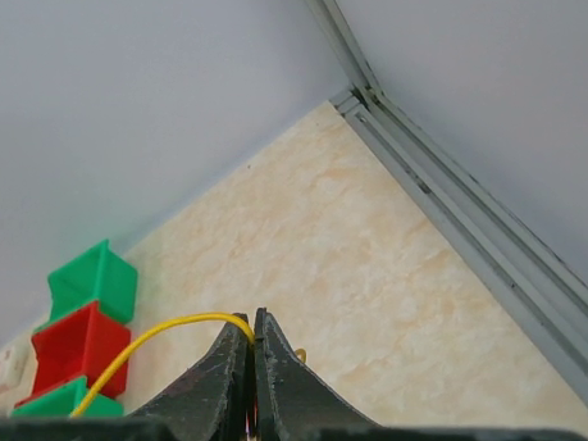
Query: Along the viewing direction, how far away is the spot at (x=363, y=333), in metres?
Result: 0.528 metres
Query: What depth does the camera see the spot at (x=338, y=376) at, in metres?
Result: 0.512 metres
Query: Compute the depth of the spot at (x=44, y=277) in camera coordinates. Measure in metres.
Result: 0.876 metres
